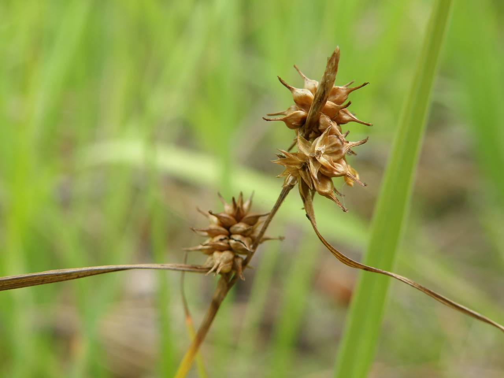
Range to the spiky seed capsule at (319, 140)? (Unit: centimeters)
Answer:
7.4 cm.
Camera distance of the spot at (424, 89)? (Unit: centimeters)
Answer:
9.4 cm.
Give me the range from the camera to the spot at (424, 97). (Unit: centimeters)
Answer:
9.4 cm.
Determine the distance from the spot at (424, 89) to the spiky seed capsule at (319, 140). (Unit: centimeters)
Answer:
2.7 cm.
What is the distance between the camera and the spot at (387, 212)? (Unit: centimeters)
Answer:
9.9 cm.
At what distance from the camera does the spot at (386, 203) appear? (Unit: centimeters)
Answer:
9.9 cm.
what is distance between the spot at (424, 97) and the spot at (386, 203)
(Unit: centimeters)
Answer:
1.6 cm.
